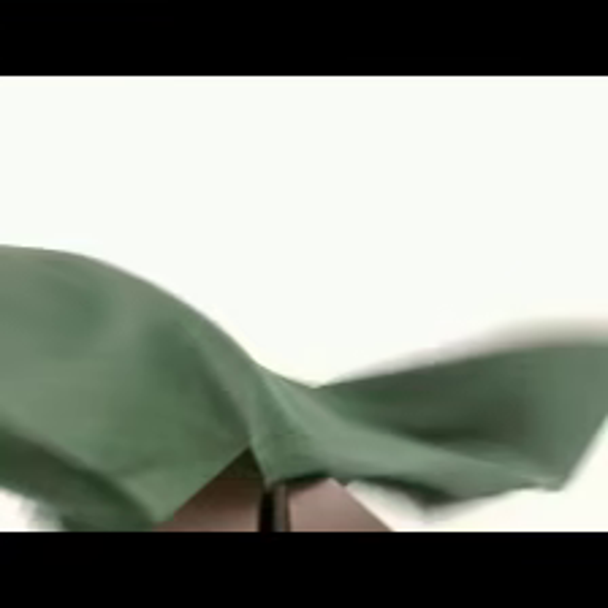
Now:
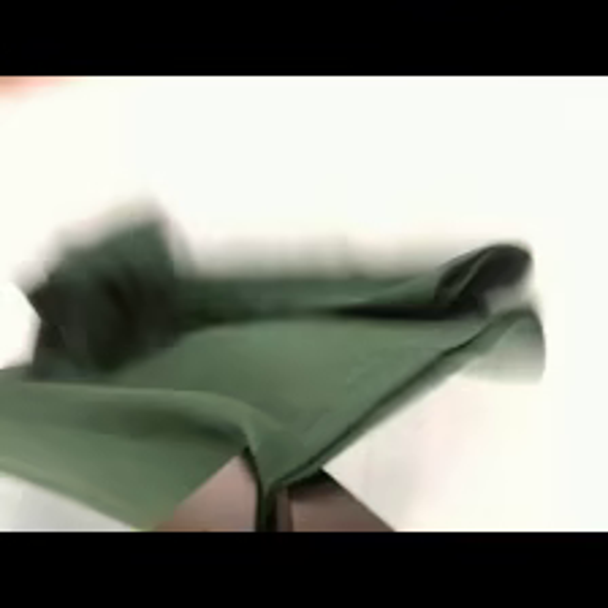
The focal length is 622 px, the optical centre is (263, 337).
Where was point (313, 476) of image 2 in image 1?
on the gripper
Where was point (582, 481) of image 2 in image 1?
out of view
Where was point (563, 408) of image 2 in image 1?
out of view
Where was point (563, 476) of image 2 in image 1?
out of view
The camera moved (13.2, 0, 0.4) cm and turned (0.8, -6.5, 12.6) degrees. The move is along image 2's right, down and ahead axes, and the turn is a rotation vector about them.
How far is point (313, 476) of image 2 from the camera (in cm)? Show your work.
Match in image 1: it moves with the camera, so can't triangulate
Depth ≈ 16.2 cm
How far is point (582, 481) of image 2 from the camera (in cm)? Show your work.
Match in image 1: out of view, so can't triangulate
Depth ≈ 37.5 cm
